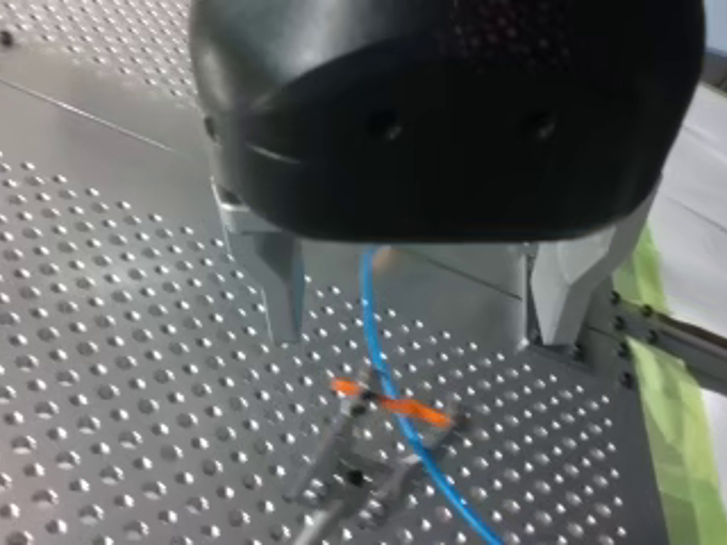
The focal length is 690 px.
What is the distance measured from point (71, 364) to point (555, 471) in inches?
10.81

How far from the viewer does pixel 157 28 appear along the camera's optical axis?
589 millimetres

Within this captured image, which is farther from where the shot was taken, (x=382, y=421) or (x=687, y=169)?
(x=687, y=169)

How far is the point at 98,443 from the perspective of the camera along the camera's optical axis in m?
0.316

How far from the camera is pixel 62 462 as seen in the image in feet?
1.014

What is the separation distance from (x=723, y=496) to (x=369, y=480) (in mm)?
250

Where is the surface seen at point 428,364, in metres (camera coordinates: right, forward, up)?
(0.040, 0.428, -0.058)

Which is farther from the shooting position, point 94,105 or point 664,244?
point 664,244

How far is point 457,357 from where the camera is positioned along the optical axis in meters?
0.442

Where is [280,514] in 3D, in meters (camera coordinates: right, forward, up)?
(-0.039, 0.323, -0.114)

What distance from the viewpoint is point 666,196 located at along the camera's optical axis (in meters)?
0.733

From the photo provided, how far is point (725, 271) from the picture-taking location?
0.666 meters

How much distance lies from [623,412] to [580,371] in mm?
38

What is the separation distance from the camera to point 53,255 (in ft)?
1.252

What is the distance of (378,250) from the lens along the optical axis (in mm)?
488

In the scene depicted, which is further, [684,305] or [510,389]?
[684,305]

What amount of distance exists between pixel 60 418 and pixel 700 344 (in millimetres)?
486
